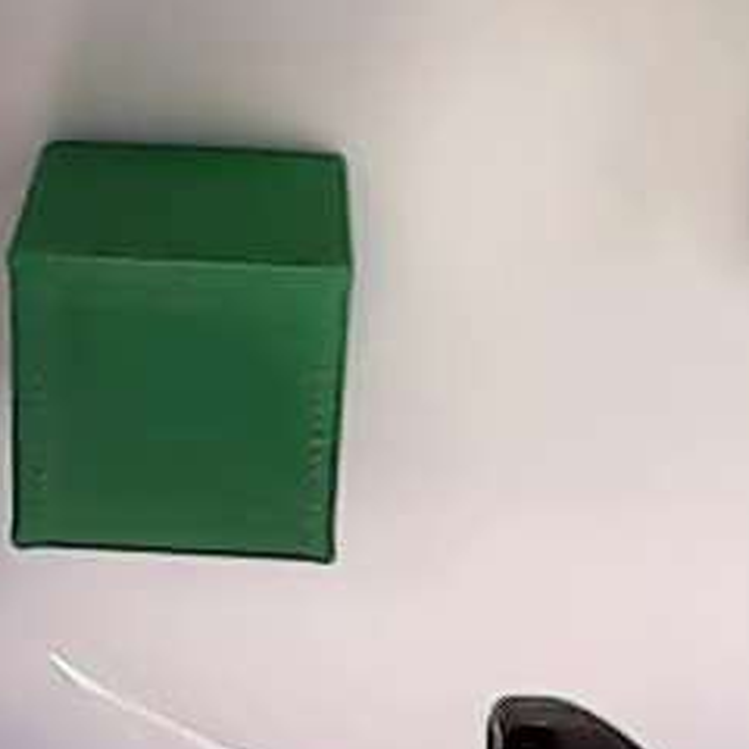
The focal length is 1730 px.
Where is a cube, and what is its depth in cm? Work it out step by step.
Location: (179, 273)
Endpoints: (15, 341), (342, 358)
Span in pixels = √((342 − 15)² + (358 − 341)²) = 327 px
Real span ≈ 2.1 cm
Distance from the camera = focal length × real span / span in pixels = 1730 × 2.1 / 327 = 11.1 cm
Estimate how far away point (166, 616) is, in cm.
13.8
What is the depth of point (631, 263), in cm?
12.5
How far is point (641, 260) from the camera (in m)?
0.125
